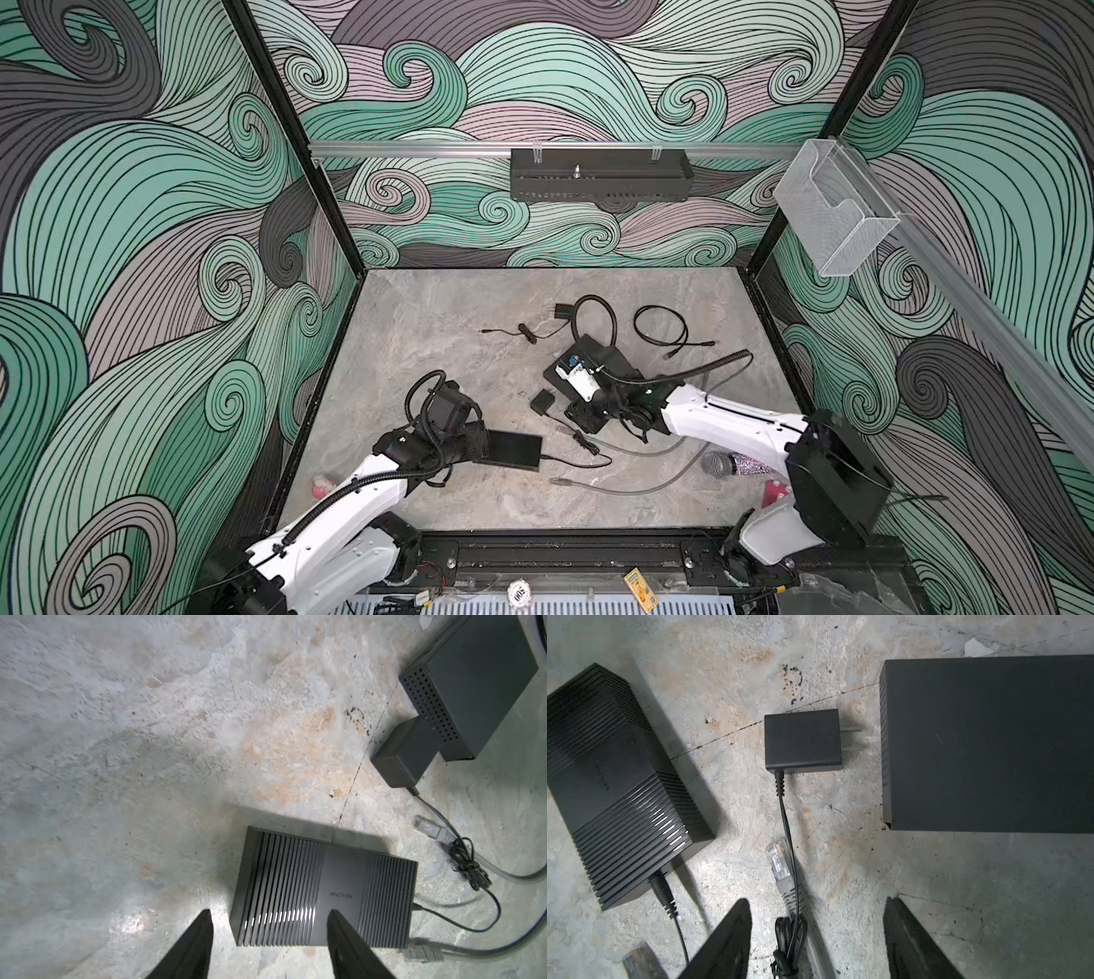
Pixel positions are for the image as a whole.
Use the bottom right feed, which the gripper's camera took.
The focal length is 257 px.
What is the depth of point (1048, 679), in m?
0.157
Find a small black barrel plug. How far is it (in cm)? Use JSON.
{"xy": [661, 890], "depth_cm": 16.0}
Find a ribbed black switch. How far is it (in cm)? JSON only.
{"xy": [612, 786], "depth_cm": 16.4}
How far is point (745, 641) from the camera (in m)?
0.203
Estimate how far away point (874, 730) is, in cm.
18.6
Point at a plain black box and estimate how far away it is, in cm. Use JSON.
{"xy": [1022, 744], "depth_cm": 15.3}
